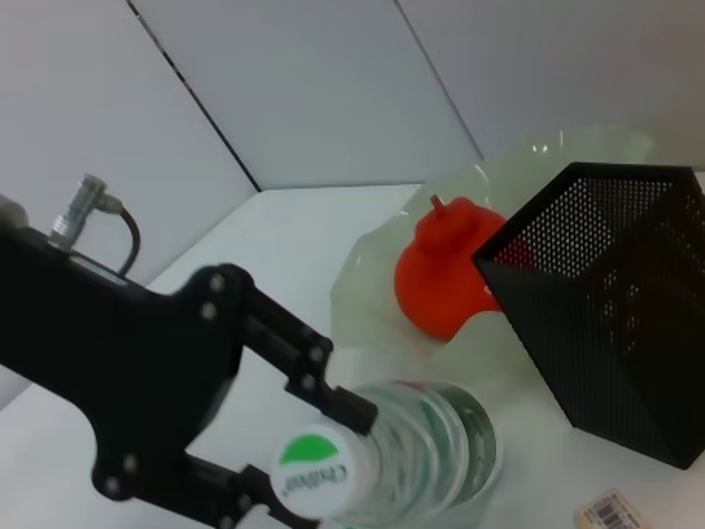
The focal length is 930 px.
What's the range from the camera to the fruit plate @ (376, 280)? About 617 millimetres
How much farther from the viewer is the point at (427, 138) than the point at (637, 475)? About 367 millimetres
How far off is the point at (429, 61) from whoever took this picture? About 711 millimetres
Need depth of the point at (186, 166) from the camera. About 1044 millimetres
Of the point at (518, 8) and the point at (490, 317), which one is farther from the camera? The point at (518, 8)
